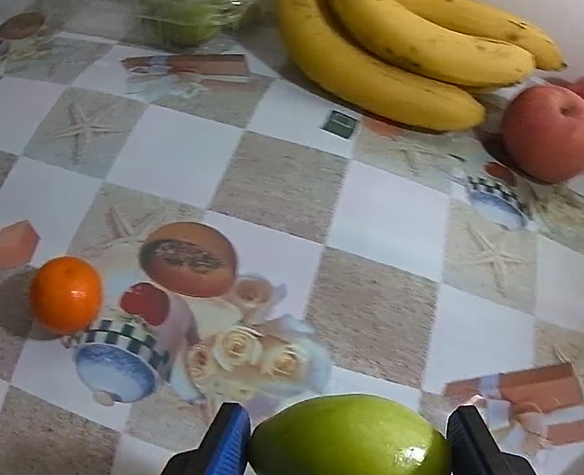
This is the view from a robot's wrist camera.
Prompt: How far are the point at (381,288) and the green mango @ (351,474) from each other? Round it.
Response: roughly 6 in

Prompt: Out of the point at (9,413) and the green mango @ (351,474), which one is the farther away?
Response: the point at (9,413)

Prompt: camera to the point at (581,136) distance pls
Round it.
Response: roughly 10 in

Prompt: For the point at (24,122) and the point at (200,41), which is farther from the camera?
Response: the point at (200,41)

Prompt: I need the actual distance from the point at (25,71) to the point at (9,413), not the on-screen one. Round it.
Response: roughly 9 in

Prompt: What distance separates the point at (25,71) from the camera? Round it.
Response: roughly 11 in

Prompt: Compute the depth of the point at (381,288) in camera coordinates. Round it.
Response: roughly 9 in

